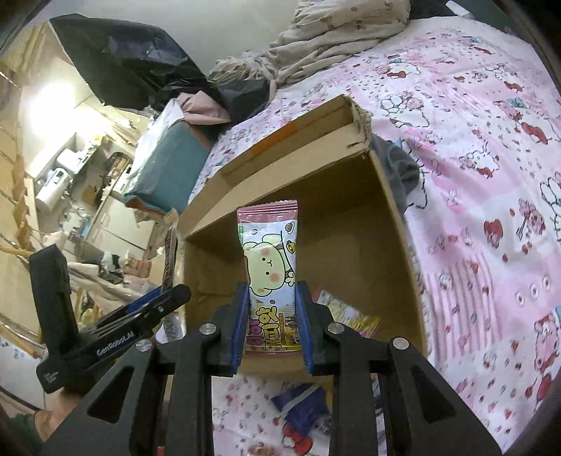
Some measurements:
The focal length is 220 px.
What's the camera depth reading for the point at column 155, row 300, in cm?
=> 16.2 cm, roughly.
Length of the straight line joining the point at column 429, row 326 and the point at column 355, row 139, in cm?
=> They're about 21.7 cm apart.
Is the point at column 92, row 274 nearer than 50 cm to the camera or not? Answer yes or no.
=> No
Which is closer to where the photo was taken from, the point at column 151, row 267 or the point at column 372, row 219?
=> The point at column 372, row 219 is closer.
